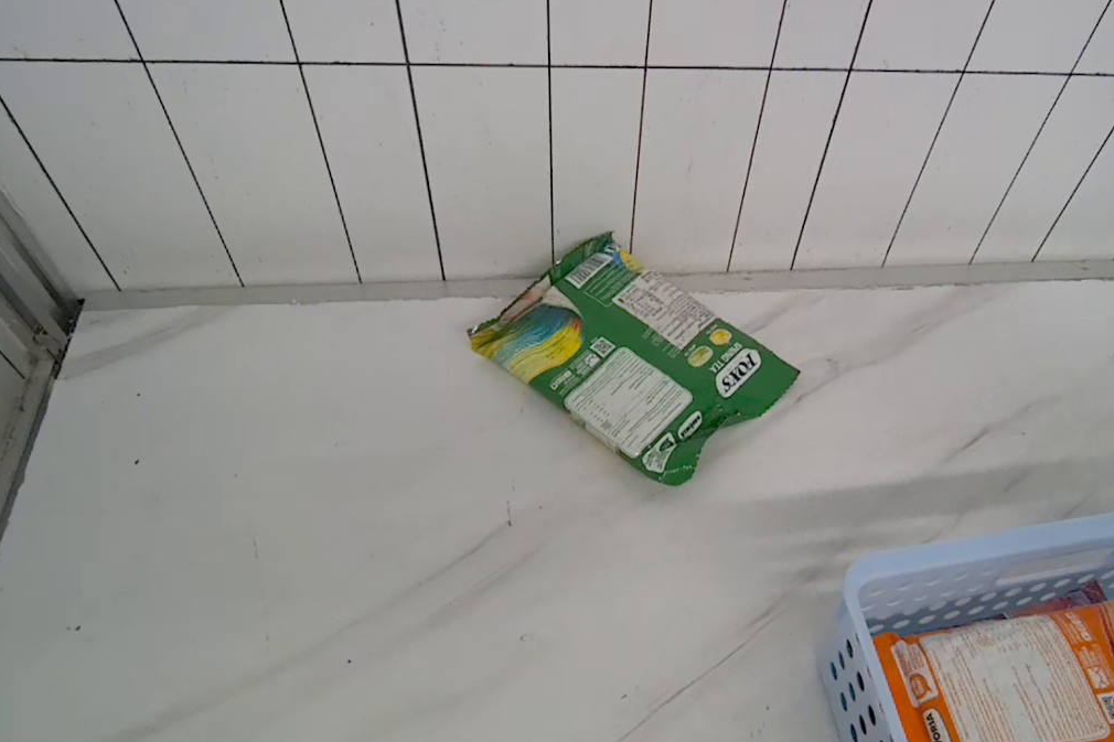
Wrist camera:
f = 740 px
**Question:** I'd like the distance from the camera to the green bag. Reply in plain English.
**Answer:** The green bag sits about 47.6 centimeters away.

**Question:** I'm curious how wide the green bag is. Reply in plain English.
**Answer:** Roughly 15.6 centimeters.

